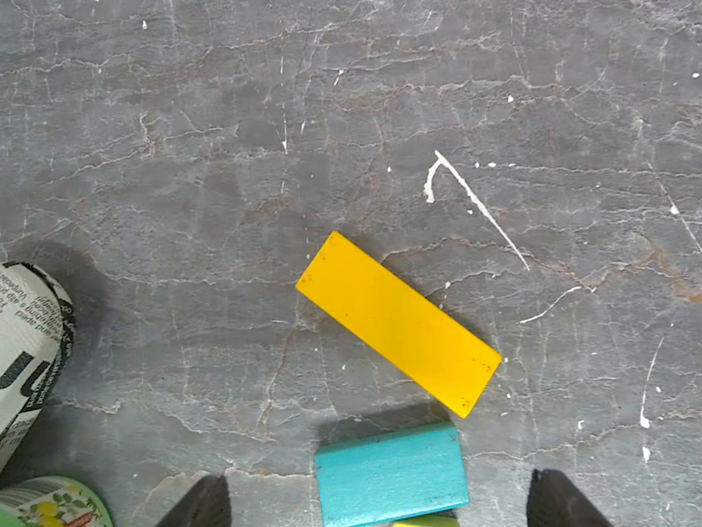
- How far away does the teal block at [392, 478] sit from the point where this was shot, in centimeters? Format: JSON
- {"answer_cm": 18.6}
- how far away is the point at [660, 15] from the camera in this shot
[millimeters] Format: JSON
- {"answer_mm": 226}
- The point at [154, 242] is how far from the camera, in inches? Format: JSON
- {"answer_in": 8.8}
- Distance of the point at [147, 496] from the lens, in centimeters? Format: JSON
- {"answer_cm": 20.5}
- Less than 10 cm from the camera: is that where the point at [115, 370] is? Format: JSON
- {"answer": false}
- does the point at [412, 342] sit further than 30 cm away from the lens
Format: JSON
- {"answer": false}
